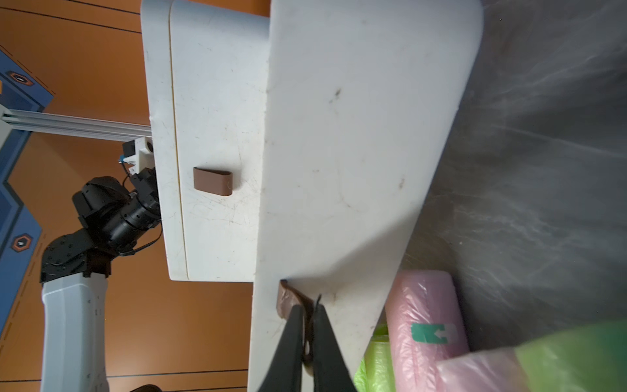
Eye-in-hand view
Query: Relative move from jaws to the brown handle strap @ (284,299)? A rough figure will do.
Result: 1 centimeter to the left; 0 centimeters up; 1 centimeter forward.
